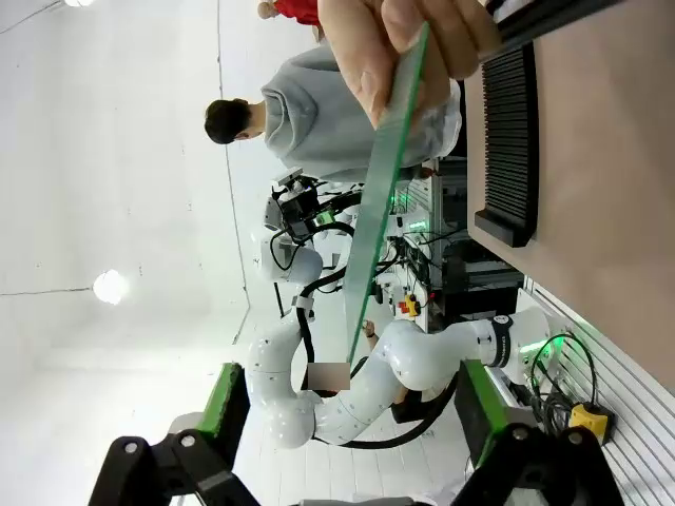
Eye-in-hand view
Q: Point (x=457, y=132) — depth?
A: about 1.28 metres
Q: Between point (x=640, y=292) and point (x=132, y=369), which is at greater depth?
A: point (x=132, y=369)
Q: I'd like the distance from the camera to point (x=461, y=336).
A: about 0.82 metres
Q: quick q: point (x=605, y=172) under 0.9 metres from the cam? Return a boolean.
A: true
